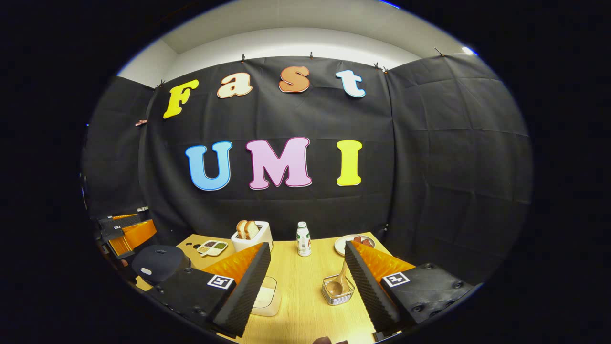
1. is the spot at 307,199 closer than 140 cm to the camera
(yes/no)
yes
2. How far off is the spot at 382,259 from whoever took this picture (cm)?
About 9.2 cm from the camera.
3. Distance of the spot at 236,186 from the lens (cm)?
Depth: 82.5 cm.
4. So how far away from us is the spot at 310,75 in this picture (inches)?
Somewhere near 33.4 in.
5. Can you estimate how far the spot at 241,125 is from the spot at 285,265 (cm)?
It's about 86.4 cm.
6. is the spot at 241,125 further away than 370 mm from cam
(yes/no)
yes
